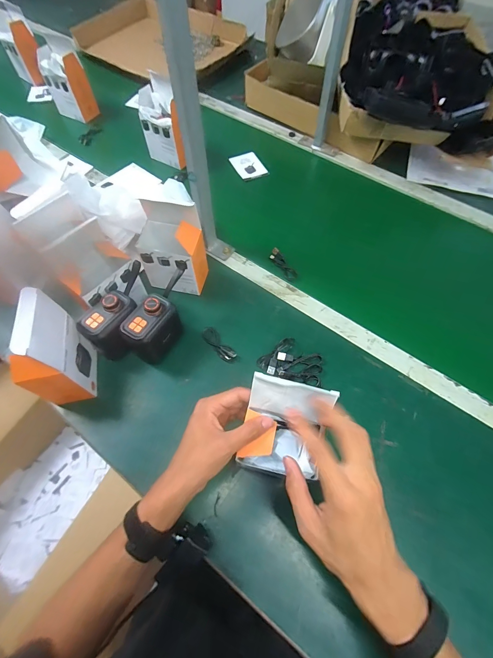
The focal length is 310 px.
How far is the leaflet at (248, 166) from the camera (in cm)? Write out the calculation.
Opposite edges: (229, 159), (268, 173)
True size ≈ 10.9 cm
Size in the image = √((268 − 229)² + (173 − 159)²) = 41 px
Depth = focal length × true size ÷ size in the image = 310 × 10.9 ÷ 41 = 82.4 cm
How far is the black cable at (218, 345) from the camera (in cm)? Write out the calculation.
Opposite edges: (204, 329), (234, 361)
True size ≈ 7.6 cm
Size in the image = √((234 − 204)² + (361 − 329)²) = 44 px
Depth = focal length × true size ÷ size in the image = 310 × 7.6 ÷ 44 = 53.5 cm
